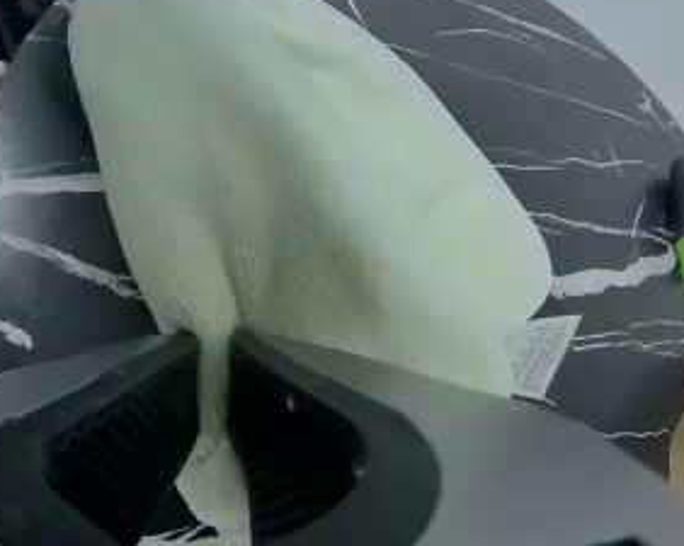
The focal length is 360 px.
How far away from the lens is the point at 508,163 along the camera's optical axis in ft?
0.789

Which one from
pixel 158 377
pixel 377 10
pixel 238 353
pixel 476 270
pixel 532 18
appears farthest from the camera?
pixel 532 18

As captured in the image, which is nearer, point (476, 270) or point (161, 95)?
point (161, 95)

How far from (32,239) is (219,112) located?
0.302 feet

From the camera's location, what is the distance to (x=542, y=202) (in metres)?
0.237

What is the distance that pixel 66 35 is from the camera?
146mm

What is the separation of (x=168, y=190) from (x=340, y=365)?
0.256ft

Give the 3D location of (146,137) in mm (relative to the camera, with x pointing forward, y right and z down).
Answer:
(112, -69, -47)

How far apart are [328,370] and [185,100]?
0.336 feet

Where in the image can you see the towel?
[294, 173]

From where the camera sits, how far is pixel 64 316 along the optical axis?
0.358ft

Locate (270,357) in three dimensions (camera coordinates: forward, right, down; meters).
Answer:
(0.101, -0.018, 0.023)

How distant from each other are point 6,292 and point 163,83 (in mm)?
103

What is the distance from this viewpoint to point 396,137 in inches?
7.19

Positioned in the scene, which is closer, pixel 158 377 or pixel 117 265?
pixel 158 377

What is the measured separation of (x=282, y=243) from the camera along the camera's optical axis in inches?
4.89

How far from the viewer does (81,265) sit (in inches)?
4.60

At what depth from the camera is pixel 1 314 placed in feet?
0.322
